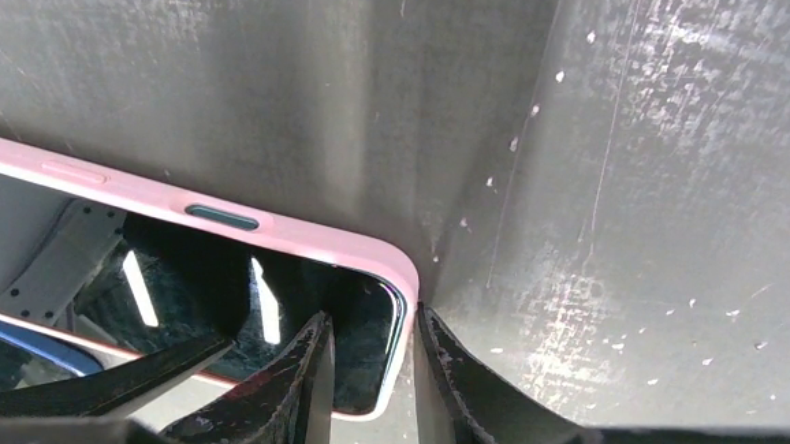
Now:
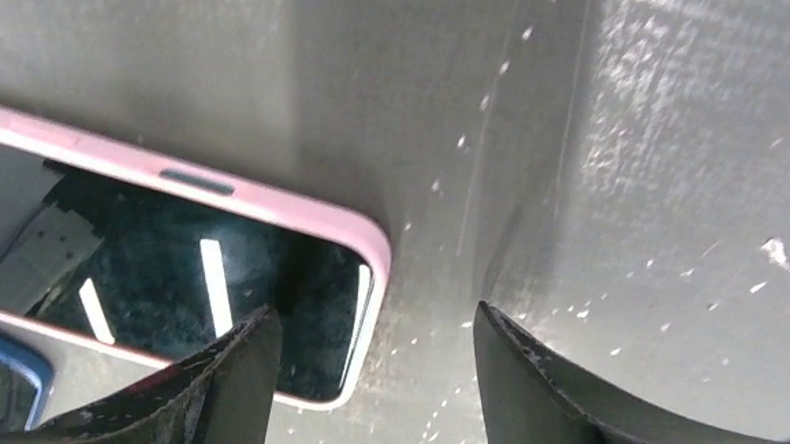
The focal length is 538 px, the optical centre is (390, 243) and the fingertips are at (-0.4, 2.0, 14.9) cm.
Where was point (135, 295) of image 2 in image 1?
[172, 317]
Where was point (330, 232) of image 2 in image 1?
[354, 263]
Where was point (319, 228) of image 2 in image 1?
[343, 260]
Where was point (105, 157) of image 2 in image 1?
[130, 196]
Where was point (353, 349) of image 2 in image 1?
[385, 368]
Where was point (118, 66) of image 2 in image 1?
[141, 104]
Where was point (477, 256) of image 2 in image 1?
[508, 287]
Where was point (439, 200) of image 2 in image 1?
[467, 235]
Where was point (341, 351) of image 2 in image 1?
[372, 370]
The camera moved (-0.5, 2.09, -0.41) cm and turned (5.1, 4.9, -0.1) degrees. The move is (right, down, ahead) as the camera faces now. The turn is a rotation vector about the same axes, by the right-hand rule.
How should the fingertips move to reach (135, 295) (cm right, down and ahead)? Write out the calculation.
Match in image 1: (172, 317)
Lens distortion: small
Corrected for the turn = (172, 317) rotated by (-5.1, -4.9, 0.1) degrees = (112, 370)
Shift in y = 370 - 295 = 75 px
Pixels from centre = 370 - 243 = 127 px
Depth = (focal length * move down - pixels from centre * move ahead) / shift = (538 * 2.09 - 127 * (-0.41)) / 75 = (1124.42 - (-52.07)) / 75 = 1176.49 / 75 = 15.7 cm
Right of the camera = (x - centre x) * depth / focal length = (135 - 390) * 15.7 / 538 = -7.4 cm
Down from the camera = (y - centre y) * depth / focal length = (295 - 243) * 15.7 / 538 = 1.5 cm
From the fingertips = (right, down, depth) - fingertips = (-7.4, 1.5, 15.7) - (-0.4, 2.0, 14.9) = (-7.0, -0.5, 0.8) cm
Between the fingers? no
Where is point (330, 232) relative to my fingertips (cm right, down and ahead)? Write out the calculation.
Match in image 1: (354, 263)
Lens distortion: small
Corrected for the turn = (354, 263) rotated by (-5.1, -4.9, 0.1) degrees = (307, 312)
Shift in y = 312 - 232 = 80 px
Pixels from centre = 312 - 243 = 69 px
Depth = (focal length * move down - pixels from centre * move ahead) / shift = (538 * 2.09 - 69 * (-0.41)) / 80 = (1124.42 - (-28.29)) / 80 = 1152.71 / 80 = 14.4 cm
Right of the camera = (x - centre x) * depth / focal length = (330 - 390) * 14.4 / 538 = -1.6 cm
Down from the camera = (y - centre y) * depth / focal length = (232 - 243) * 14.4 / 538 = -0.3 cm
From the fingertips = (right, down, depth) - fingertips = (-1.6, -0.3, 14.4) - (-0.4, 2.0, 14.9) = (-1.2, -2.3, -0.5) cm
Between the fingers? no
